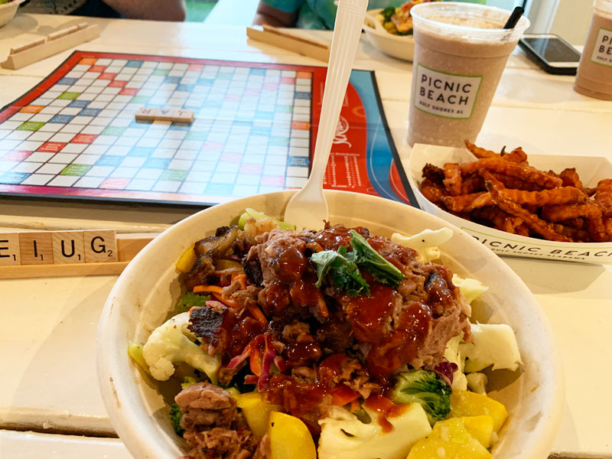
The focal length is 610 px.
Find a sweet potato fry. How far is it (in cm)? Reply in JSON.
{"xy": [512, 171], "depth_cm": 41.1}
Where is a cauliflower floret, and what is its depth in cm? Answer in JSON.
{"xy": [177, 350], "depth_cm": 28.3}
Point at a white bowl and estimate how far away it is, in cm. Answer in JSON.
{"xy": [387, 38], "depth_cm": 69.1}
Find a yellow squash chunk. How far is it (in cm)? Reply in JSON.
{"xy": [477, 407], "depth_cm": 27.8}
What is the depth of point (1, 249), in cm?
36.2
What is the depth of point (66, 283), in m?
0.364
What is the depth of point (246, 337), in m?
0.288
